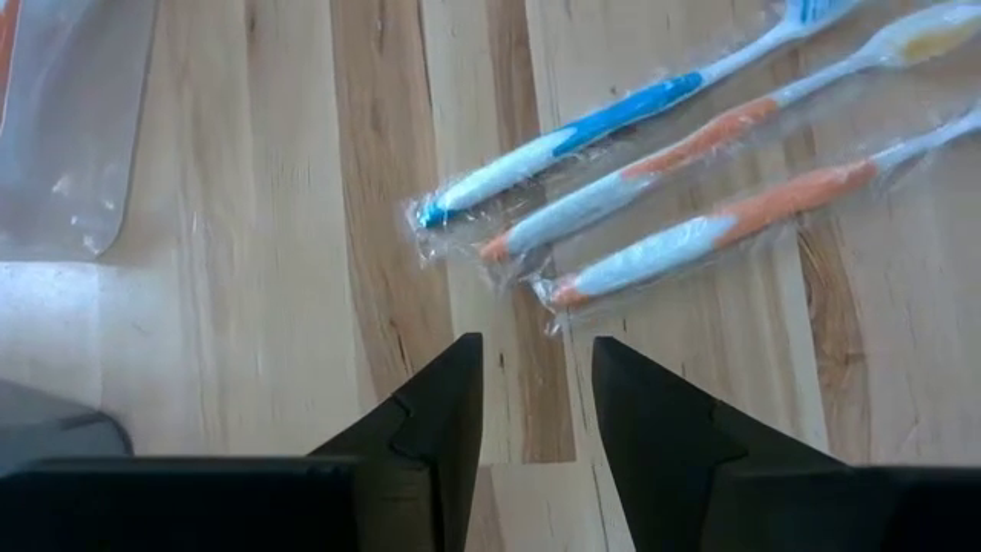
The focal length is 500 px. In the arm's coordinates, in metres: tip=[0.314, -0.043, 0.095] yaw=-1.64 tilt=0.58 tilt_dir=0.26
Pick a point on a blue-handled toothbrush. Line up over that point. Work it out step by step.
Blue-handled toothbrush: at (669, 91)
Spot straight below the gripper: (567, 371)
Gap right in the picture ≈ 0.042 m
Gap up in the picture ≈ 0.103 m
Picture right, in the arm's axes = (cos(yaw), sin(yaw)) = (cos(-1.64), sin(-1.64)) = (-0.069, -0.998)
Picture up, in the arm's axes = (-sin(yaw), cos(yaw)) = (0.998, -0.069)
Move = gap right × picture right + gap up × picture up = 0.042 × (-0.069, -0.998) + 0.103 × (0.998, -0.069) = (0.100, -0.049) m
Target = tip + move = (0.314, -0.043) + (0.100, -0.049) = (0.414, -0.092) m
Distance to move = √(0.100² + (-0.049)²) = 0.111 m
Lined up already (within 0.02 m)? 0.111 ≥ 0.02, so no
